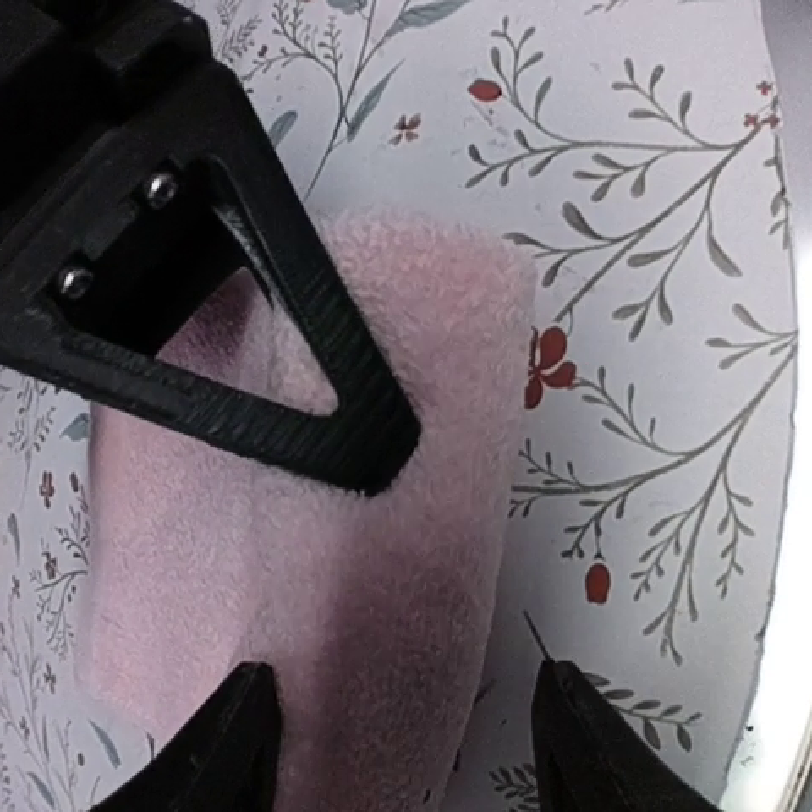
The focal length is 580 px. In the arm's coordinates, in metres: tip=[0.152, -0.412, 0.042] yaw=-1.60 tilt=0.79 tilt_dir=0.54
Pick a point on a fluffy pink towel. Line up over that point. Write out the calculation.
Fluffy pink towel: at (366, 692)
Where the gripper would land: (406, 689)
Offset right in the picture ≈ -0.005 m
Offset up in the picture ≈ 0.000 m
Picture right, in the arm's axes = (cos(yaw), sin(yaw)) = (cos(-1.60), sin(-1.60)) = (-0.029, -1.000)
Picture up, in the arm's axes = (-sin(yaw), cos(yaw)) = (1.000, -0.029)
Move = offset right × picture right + offset up × picture up = -0.005 × (-0.029, -1.000) + 0.000 × (1.000, -0.029) = (0.000, 0.005) m
Goal = tip + move = (0.152, -0.412) + (0.000, 0.005) = (0.152, -0.407) m
Distance to move = √(0.000² + 0.005²) = 0.005 m
Already lined up (within 0.02 m)? 0.005 < 0.02, so yes
